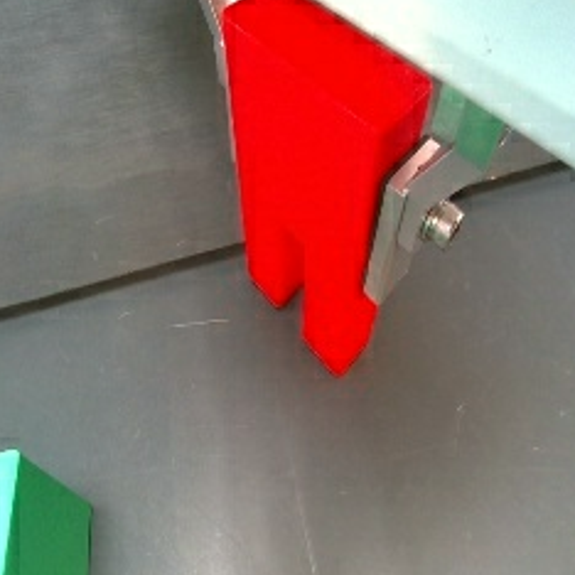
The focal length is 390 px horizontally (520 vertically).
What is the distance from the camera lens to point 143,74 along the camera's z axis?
0.183 m

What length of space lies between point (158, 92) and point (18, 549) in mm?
149

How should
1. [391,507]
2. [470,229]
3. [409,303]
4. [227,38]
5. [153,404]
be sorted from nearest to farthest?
[227,38], [391,507], [153,404], [409,303], [470,229]

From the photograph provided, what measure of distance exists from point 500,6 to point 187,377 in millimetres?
156

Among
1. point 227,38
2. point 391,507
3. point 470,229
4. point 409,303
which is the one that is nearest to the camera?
point 227,38

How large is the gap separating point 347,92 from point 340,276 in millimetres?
53

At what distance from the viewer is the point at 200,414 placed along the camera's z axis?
0.171 metres

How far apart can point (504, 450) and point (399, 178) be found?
0.358ft

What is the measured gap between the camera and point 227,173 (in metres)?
0.196

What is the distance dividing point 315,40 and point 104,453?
14.7 cm

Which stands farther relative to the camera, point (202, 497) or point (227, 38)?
point (202, 497)

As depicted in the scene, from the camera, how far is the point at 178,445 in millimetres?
164

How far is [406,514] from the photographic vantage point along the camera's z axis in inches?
5.93

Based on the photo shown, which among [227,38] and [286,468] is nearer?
[227,38]

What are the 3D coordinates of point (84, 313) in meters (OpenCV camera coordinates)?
(-0.104, 0.010, 0.196)

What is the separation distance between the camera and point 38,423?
0.170 meters

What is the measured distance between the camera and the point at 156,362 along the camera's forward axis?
183mm

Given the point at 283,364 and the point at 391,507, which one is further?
the point at 283,364

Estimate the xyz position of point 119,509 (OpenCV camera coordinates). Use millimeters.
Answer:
(-67, 67, 153)

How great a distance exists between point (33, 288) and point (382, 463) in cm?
17.7

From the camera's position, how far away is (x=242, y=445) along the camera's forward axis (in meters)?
0.164

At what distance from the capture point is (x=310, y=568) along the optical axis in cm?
14.3

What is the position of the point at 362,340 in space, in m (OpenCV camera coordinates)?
(0.034, 0.018, 0.174)
